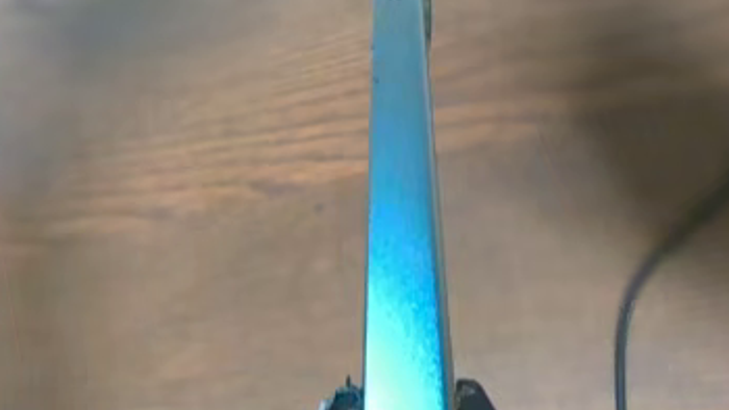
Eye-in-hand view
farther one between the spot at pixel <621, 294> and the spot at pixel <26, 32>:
the spot at pixel <26, 32>
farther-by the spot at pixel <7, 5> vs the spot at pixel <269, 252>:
20.4 centimetres
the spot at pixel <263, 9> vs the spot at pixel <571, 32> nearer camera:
the spot at pixel <571, 32>
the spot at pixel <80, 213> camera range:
50.6 centimetres
